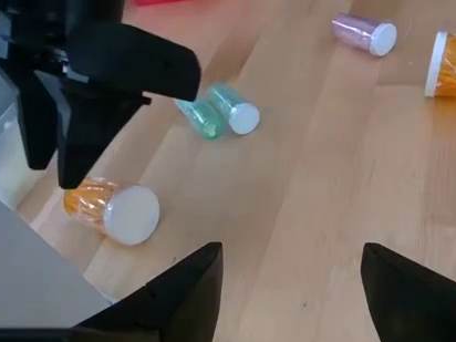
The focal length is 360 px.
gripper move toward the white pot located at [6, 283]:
Left: 4.4 inches, down: 0.9 inches, forward: 1.0 inches.
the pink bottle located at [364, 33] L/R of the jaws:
Right.
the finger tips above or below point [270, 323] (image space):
Above.
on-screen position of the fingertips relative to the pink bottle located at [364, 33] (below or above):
Below.
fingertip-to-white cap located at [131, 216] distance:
7.6 inches.
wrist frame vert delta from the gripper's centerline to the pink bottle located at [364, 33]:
Up: 3.6 inches.
